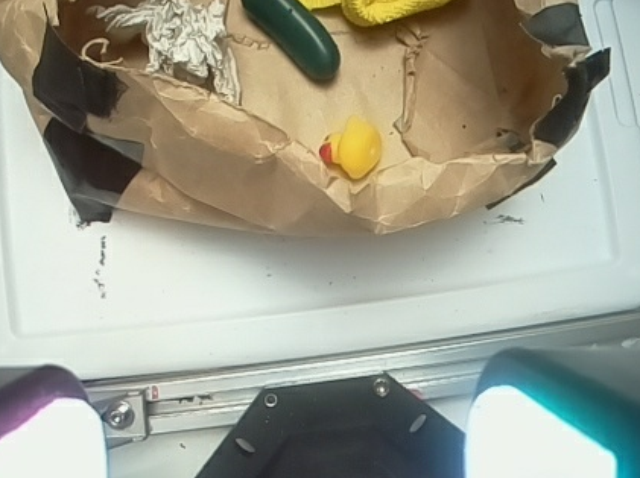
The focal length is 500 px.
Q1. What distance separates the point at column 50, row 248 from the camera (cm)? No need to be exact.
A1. The camera is 29 centimeters from the point at column 50, row 248.

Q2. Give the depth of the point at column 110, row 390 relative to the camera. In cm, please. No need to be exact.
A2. The depth is 28 centimeters.

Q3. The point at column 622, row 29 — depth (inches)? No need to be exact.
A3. Looks like 12 inches.

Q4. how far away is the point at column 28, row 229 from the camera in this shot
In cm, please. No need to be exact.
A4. The depth is 28 centimeters.

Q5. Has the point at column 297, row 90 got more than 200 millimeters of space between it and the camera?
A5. yes

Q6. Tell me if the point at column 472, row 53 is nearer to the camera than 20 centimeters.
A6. no

